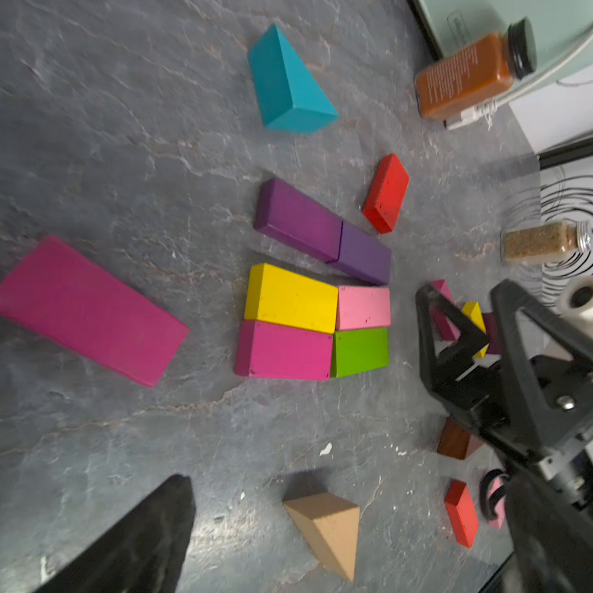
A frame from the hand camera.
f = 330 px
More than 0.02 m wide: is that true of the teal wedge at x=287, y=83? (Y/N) Y
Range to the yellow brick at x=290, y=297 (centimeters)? The depth is 19.7 cm.
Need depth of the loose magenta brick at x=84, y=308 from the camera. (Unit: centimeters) 12.4 cm or so.
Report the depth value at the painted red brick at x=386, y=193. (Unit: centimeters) That's 27.8 cm.
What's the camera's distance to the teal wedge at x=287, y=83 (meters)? Somewhere near 0.186 m.
